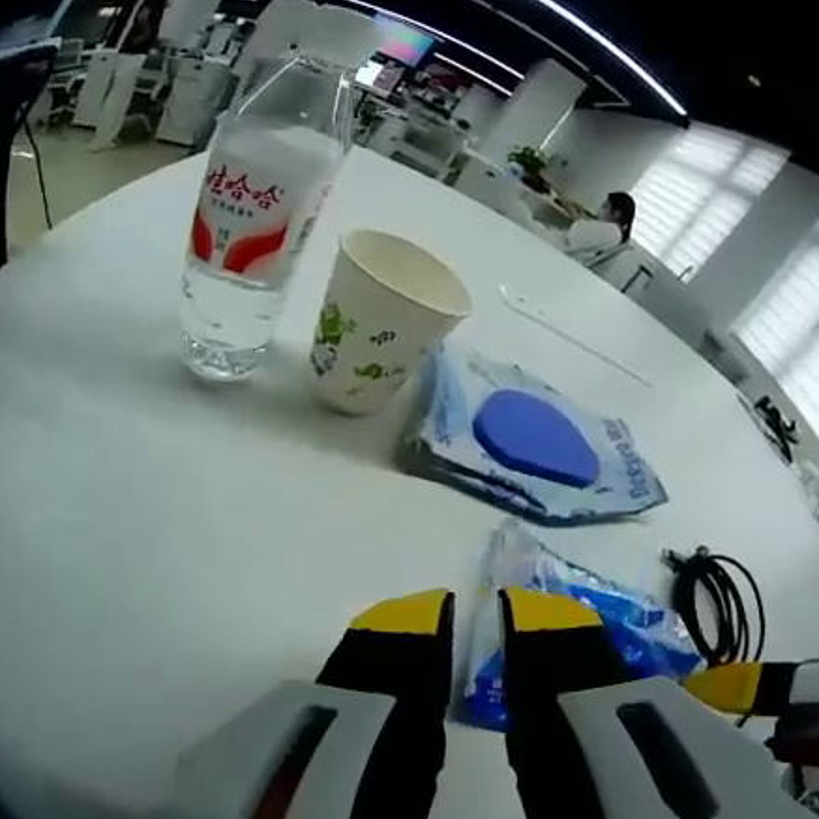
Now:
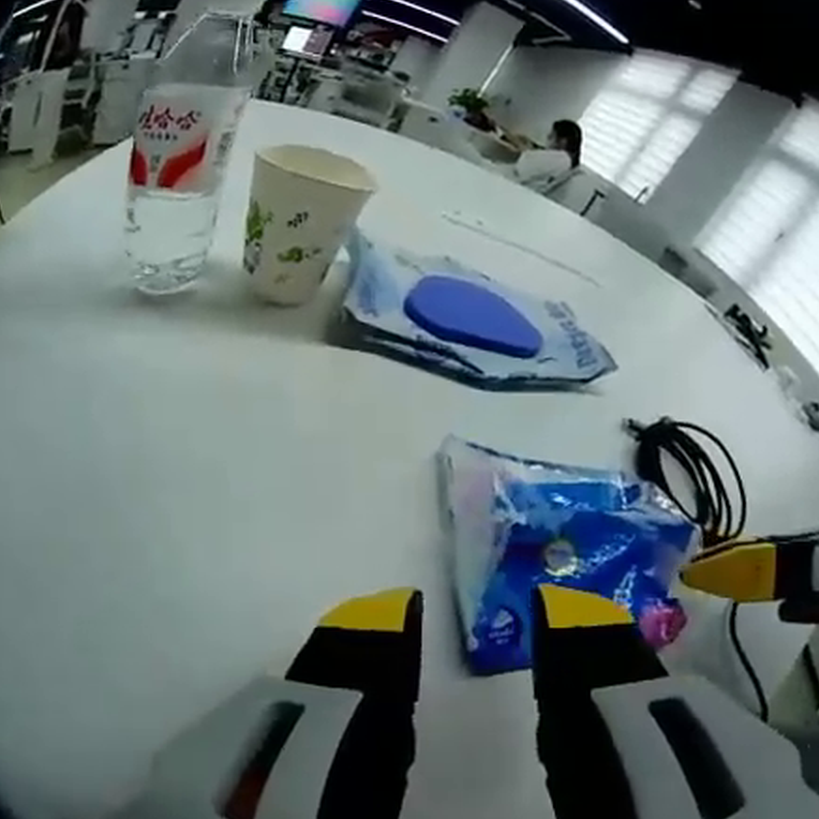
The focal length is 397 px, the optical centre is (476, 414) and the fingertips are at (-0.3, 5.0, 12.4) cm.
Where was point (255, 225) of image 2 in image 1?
[332, 329]
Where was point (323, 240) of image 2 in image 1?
[406, 361]
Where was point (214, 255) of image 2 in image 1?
[278, 341]
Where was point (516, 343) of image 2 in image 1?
[576, 473]
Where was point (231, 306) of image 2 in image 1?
[294, 407]
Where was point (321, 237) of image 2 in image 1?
[404, 357]
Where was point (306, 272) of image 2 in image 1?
[381, 387]
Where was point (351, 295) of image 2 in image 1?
[428, 421]
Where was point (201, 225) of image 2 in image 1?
[270, 316]
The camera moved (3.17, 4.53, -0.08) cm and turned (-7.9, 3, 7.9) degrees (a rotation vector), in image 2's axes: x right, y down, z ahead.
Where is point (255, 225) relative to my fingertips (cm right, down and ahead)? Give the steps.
Same point in image 1: (332, 329)
Lens distortion: too large to triangulate
Depth by eye ≈ 16.8 cm
Right of the camera ≈ -11.6 cm
Down from the camera ≈ -9.9 cm
From the fingertips = (right, down, depth) − fingertips = (-11.6, -9.9, 16.8) − (-0.3, 5.0, 12.4) = (-11.3, -14.9, 4.4) cm
Would closing now pinch that exact spot? no
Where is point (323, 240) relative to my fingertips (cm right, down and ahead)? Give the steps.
Same point in image 1: (406, 361)
Lens distortion: too large to triangulate
Depth by eye ≈ 18.2 cm
Right of the camera ≈ -8.0 cm
Down from the camera ≈ -9.1 cm
From the fingertips = (right, down, depth) − fingertips = (-8.0, -9.1, 18.2) − (-0.3, 5.0, 12.4) = (-7.7, -14.1, 5.8) cm
Would closing now pinch that exact spot? no
